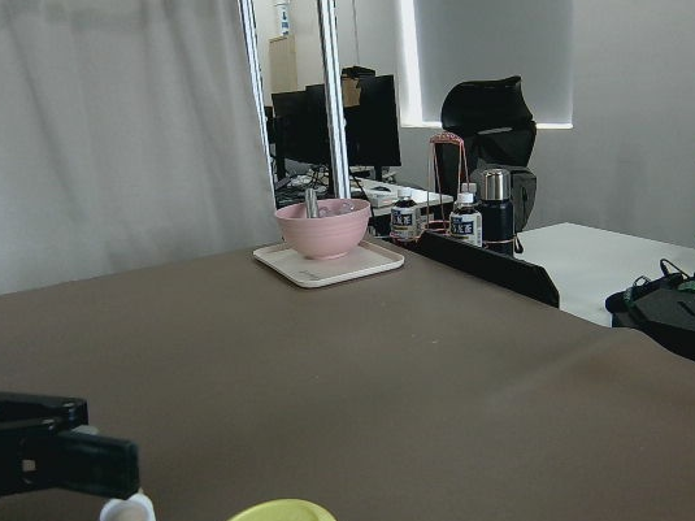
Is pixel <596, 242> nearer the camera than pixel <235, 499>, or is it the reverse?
pixel <235, 499>
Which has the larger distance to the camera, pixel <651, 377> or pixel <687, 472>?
pixel <651, 377>
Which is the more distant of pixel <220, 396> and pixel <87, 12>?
pixel <87, 12>
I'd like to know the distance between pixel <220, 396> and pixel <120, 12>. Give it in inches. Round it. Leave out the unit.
58
